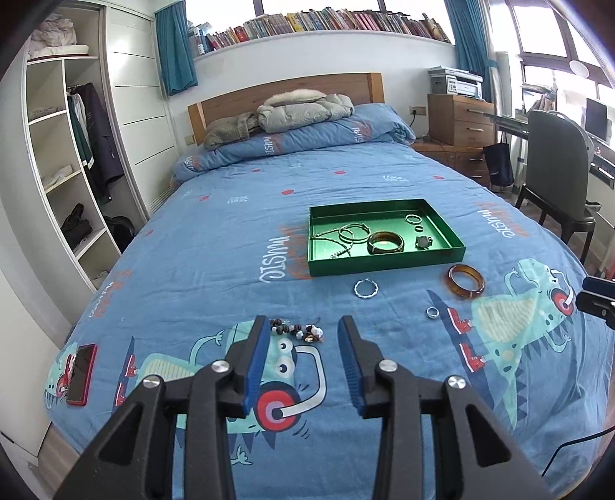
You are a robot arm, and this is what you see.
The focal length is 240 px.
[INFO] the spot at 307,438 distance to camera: 21 cm.
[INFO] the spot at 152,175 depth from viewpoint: 134 cm.
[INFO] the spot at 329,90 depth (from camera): 147 cm.
